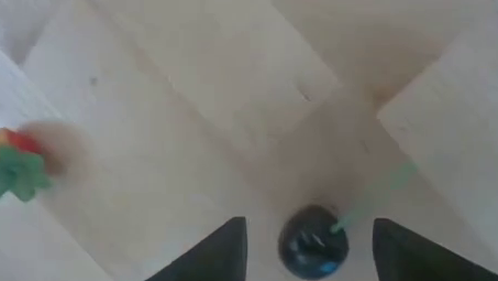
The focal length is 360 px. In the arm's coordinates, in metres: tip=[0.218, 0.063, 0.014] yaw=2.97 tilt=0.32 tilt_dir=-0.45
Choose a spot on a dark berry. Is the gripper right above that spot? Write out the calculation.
Dark berry: at (311, 242)
Spot straight below the gripper: (327, 217)
Offset right in the picture: about -0.004 m
Offset up in the picture: about -0.008 m
Picture right, in the arm's axes = (cos(yaw), sin(yaw)) = (cos(2.97), sin(2.97)) = (-0.985, 0.171)
Picture up, in the arm's axes = (-sin(yaw), cos(yaw)) = (-0.171, -0.985)
Move = offset right * picture right + offset up * picture up = -0.004 * (-0.985, 0.171) + (-0.008) * (-0.171, -0.985) = (0.005, 0.007) m
New position = tip + move = (0.218, 0.063) + (0.005, 0.007) = (0.223, 0.070) m
Length of the move = sqrt(0.005^2 + 0.007^2) = 0.009 m
Lined up (within 0.02 m)? 0.009 < 0.02, so yes
